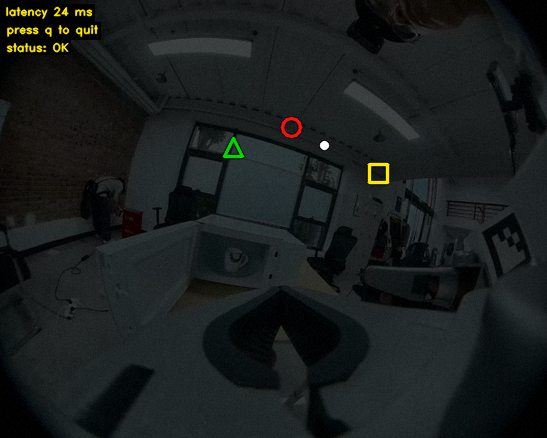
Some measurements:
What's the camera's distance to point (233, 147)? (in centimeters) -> 270 centimetres
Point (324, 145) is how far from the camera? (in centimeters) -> 266 centimetres
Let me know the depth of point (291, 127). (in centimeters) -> 250 centimetres
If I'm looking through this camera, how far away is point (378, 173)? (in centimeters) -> 298 centimetres
